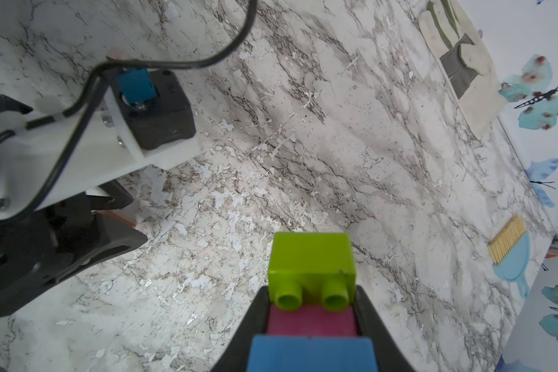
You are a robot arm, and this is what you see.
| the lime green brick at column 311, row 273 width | 0.029 m |
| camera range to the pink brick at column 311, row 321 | 0.072 m |
